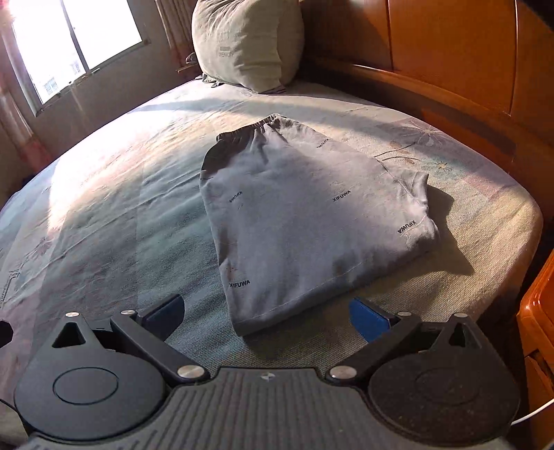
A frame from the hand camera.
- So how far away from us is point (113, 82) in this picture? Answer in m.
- It's 1.788 m away.
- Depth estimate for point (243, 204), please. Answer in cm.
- Roughly 29.0 cm.
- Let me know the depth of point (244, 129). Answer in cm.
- Depth: 39.2 cm.
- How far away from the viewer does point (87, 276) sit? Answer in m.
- Its depth is about 0.312 m.
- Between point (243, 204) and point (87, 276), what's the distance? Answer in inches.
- ~10.2 in
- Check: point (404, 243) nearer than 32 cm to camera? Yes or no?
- yes
